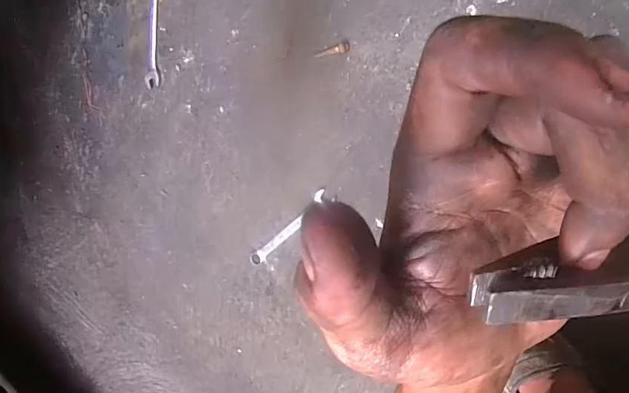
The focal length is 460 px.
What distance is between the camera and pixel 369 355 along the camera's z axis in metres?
0.120

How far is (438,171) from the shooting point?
11.9cm

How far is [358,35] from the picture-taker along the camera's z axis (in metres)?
0.434

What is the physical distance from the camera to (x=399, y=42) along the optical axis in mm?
418

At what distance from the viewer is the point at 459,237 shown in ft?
0.423

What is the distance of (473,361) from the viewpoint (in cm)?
13.2

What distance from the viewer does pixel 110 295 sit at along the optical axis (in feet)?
2.929

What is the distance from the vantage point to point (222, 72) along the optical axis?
52.4 centimetres
